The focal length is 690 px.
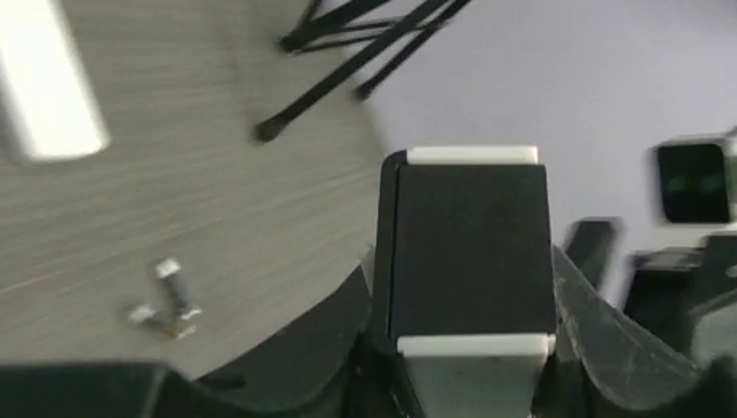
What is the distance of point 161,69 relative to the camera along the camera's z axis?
56.4cm

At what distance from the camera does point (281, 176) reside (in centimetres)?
64.7

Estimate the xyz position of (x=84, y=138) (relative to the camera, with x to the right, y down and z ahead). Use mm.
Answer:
(-176, -45, 465)

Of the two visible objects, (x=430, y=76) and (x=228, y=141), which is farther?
(x=430, y=76)

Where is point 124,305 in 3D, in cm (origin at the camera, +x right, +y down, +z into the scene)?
(-15.0, 5.9, 46.6)

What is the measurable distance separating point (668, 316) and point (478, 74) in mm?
556

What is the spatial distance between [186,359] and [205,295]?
5.1 centimetres

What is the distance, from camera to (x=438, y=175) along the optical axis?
0.095 m

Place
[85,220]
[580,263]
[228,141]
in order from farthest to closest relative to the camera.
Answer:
[228,141]
[85,220]
[580,263]

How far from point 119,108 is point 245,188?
4.91 inches

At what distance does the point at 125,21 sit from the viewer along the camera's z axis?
55.2cm

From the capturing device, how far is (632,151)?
0.746 metres

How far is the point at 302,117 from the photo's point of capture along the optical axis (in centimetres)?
71.1

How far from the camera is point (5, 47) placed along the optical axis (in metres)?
0.439

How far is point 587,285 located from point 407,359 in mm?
36

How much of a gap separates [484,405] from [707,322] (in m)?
0.110

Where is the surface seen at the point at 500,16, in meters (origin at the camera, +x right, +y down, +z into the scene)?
(0.154, -0.224, 0.781)

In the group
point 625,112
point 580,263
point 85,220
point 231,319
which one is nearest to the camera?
point 580,263

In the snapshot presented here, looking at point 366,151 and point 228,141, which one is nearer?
point 228,141

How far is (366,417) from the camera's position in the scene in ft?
0.277

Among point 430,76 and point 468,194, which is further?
point 430,76

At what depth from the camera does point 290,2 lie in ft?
2.522

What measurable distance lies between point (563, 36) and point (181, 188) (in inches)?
17.83
